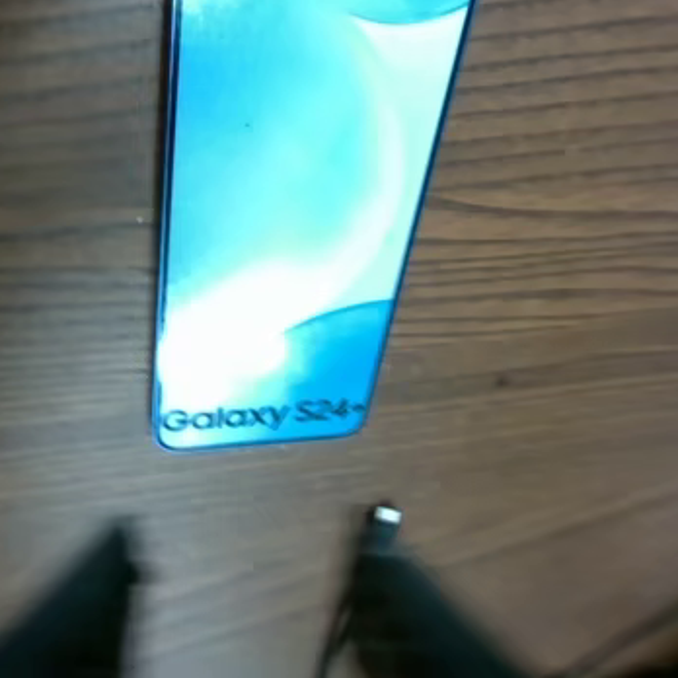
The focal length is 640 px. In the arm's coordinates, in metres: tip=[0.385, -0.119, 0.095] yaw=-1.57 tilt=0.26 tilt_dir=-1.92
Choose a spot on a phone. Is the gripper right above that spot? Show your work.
Phone: pixel (316, 57)
Going straight down, the gripper lands at: (166, 272)
Offset right in the picture ≈ 0.039 m
Offset up in the picture ≈ 0.055 m
Picture right, in the arm's axes = (cos(yaw), sin(yaw)) = (cos(-1.57), sin(-1.57)) = (0.001, -1.000)
Picture up, in the arm's axes = (-sin(yaw), cos(yaw)) = (1.000, 0.001)
Move = offset right * picture right + offset up * picture up = 0.039 * (0.001, -1.000) + 0.055 * (1.000, 0.001) = (0.055, -0.039) m
Target = tip + move = (0.385, -0.119) + (0.055, -0.039) = (0.440, -0.158) m
Distance to move = sqrt(0.055^2 + (-0.039)^2) = 0.067 m
Lined up (within 0.02 m)? 0.067 >= 0.02, so no
